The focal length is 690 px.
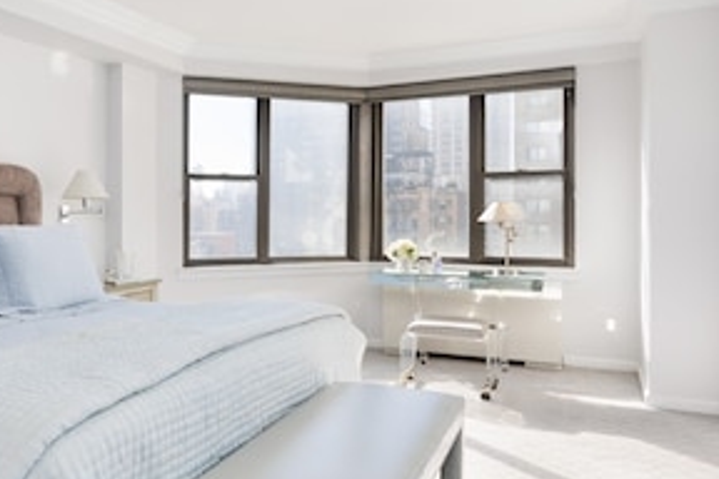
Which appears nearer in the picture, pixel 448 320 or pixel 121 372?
pixel 121 372

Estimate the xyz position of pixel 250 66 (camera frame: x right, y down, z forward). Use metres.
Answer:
(-0.93, -1.44, 5.58)

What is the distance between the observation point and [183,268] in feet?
17.7

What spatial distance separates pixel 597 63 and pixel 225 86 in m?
2.83

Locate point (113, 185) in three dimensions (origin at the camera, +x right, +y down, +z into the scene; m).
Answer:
(-1.79, -0.39, 4.73)

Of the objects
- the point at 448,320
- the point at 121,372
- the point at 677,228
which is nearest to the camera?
the point at 121,372

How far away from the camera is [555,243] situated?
18.8 ft

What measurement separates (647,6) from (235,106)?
9.91ft

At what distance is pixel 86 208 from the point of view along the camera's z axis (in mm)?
4476

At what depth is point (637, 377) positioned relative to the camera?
5293 mm

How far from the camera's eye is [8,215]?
378 centimetres

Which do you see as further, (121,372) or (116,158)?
(116,158)

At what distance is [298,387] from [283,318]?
1.23ft

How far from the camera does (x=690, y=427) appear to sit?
13.7 feet

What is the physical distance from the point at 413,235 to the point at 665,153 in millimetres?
2171

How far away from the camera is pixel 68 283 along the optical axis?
10.8 feet

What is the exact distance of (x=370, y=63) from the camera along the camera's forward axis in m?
6.04

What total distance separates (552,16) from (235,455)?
4.10m

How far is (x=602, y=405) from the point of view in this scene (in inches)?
180

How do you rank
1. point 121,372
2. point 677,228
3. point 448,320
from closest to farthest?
point 121,372
point 677,228
point 448,320

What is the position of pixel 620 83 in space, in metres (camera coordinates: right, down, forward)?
(1.86, -1.16, 5.45)

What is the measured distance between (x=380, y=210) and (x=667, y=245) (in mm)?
2363

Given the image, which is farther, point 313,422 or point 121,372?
point 313,422
